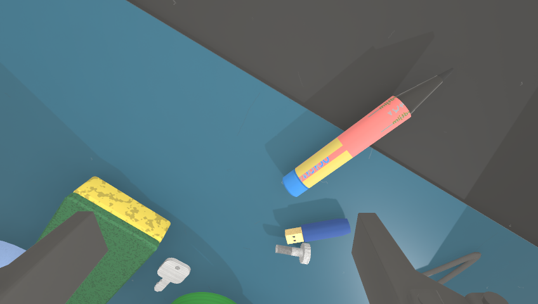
<question>Shift the hand to face the point at 327,139: how much over and up or down?
Options: left by 2.0 inches; up by 0.6 inches | right by 2.0 inches; up by 0.6 inches</question>
<answer>right by 2.0 inches; up by 0.6 inches</answer>
<question>where's the bolt from the tool tip, lateral vertical and depth
Options: right by 1.5 inches; up by 2.7 inches; forward by 2.2 inches | left by 1.5 inches; down by 2.7 inches; forward by 2.2 inches | right by 1.5 inches; down by 2.7 inches; forward by 2.2 inches | left by 1.5 inches; up by 2.7 inches; forward by 2.2 inches</question>
<answer>right by 1.5 inches; down by 2.7 inches; forward by 2.2 inches</answer>
<question>I'm trying to aim at the key — tell me the sideways and up/down shift.
Options: right by 2.5 inches; down by 3.9 inches | left by 2.5 inches; down by 3.9 inches | right by 2.5 inches; up by 3.9 inches | left by 2.5 inches; up by 3.9 inches</question>
<answer>left by 2.5 inches; down by 3.9 inches</answer>
